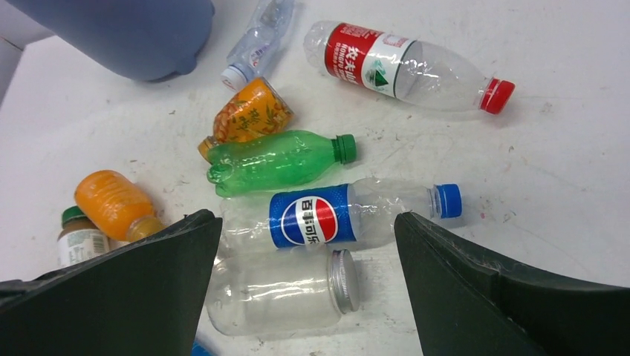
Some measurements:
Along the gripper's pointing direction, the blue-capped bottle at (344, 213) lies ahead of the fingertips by 7.6 cm.
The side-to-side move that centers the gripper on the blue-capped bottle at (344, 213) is 3.1 cm right.
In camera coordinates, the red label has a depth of 34.5 cm.
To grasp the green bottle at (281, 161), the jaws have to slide left.
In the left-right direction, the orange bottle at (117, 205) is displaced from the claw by 22.7 cm left.
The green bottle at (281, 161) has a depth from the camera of 33.1 cm.
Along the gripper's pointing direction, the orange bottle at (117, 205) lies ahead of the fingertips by 13.5 cm.
